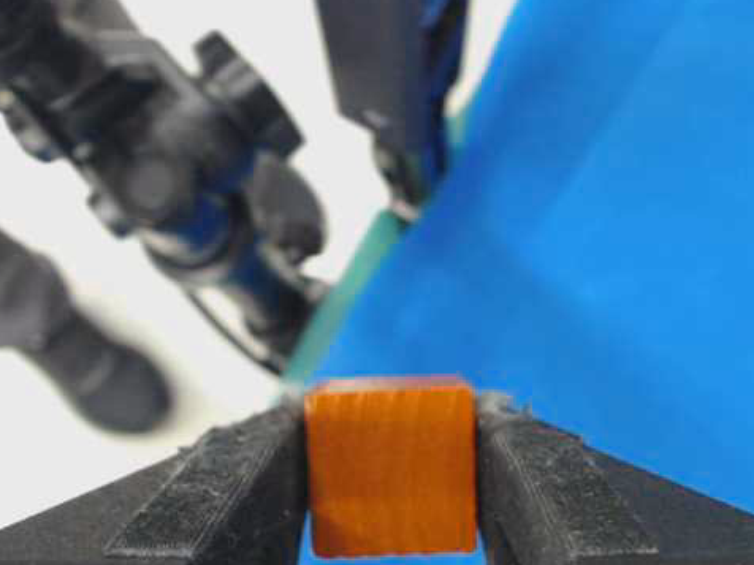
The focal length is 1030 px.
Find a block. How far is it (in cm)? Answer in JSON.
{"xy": [390, 466], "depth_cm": 15.4}
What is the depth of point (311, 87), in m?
1.245
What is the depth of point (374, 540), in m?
0.156
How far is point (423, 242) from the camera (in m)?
0.413
